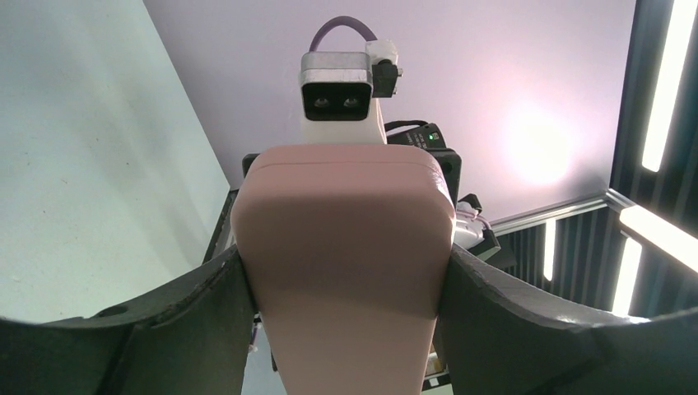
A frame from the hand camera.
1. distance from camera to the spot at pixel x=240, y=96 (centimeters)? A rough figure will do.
72 centimeters
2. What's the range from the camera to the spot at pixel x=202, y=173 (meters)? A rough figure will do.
0.63 meters
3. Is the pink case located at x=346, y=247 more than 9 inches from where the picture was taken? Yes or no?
no
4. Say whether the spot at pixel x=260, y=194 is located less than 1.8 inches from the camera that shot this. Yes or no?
no
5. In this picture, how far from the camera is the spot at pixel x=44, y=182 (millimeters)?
293 millimeters
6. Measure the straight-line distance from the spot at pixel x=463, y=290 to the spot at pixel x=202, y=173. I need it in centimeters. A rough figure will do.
60 centimeters
